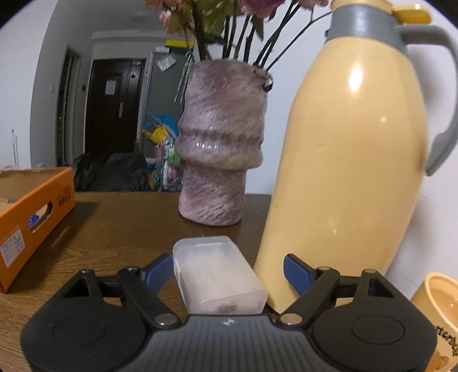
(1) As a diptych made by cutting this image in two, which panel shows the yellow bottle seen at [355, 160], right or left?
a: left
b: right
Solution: b
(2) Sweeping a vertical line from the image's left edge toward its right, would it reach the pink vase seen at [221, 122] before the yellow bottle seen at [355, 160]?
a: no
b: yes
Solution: b
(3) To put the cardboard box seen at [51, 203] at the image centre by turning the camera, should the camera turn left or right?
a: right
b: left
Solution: b
